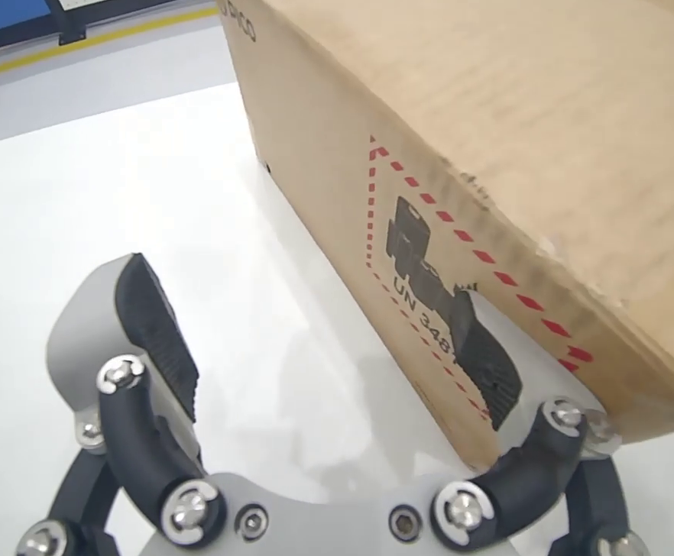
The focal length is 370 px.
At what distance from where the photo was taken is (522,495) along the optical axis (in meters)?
0.066

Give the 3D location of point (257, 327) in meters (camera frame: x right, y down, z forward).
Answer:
(-0.055, 0.034, 0.252)

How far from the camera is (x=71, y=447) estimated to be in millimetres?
215

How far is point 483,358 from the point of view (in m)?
0.102

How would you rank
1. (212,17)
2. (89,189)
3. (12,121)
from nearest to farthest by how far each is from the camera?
(89,189) → (12,121) → (212,17)

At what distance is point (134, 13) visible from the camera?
1846mm

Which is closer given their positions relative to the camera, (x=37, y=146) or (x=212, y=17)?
(x=37, y=146)

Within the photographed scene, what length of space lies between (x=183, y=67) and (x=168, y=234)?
1699 millimetres

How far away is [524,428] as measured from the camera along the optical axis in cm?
7.9

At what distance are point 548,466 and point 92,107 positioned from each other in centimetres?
193.7

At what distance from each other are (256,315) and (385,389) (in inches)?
3.96

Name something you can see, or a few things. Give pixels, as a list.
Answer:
- box (490, 91)

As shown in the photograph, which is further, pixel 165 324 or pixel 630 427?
pixel 165 324

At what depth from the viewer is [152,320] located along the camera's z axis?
10.3cm

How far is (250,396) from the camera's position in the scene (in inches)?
9.00

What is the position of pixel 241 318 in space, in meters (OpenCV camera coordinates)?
(-0.067, 0.028, 0.256)

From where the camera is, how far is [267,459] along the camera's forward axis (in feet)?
0.688

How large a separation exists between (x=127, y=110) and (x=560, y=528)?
1.678 ft
